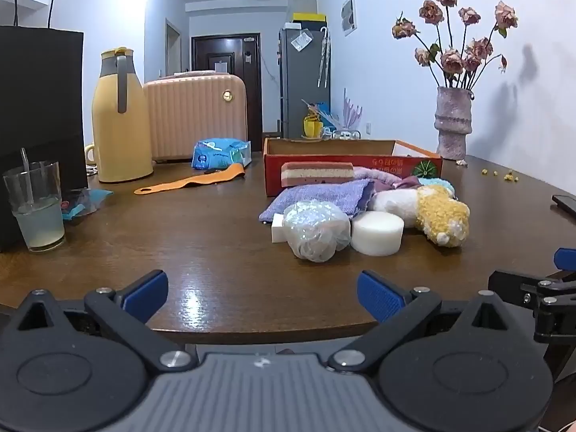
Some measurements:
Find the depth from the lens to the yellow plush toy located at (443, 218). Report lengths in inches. It's roughly 11.2 inches from the lens.
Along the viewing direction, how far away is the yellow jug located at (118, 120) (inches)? Roughly 22.4 inches.
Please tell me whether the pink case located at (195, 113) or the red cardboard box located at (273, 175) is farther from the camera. the pink case
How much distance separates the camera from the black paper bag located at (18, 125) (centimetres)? 30.5 centimetres from the camera.
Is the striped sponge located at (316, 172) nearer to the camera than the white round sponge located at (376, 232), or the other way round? The white round sponge is closest.
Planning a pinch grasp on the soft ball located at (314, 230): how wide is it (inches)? It's about 2.6 inches across.
